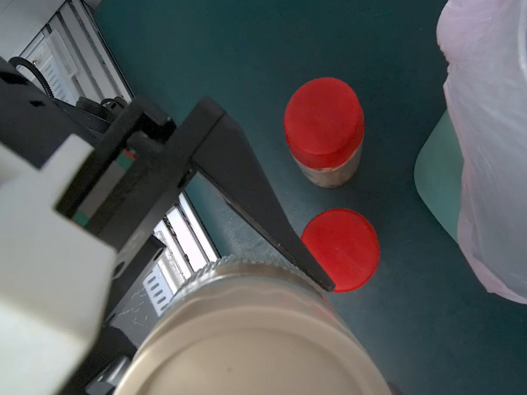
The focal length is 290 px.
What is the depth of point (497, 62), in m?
0.12
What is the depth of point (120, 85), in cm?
47.0
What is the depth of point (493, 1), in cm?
12.7
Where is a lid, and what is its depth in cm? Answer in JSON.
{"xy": [322, 115], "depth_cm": 25.8}
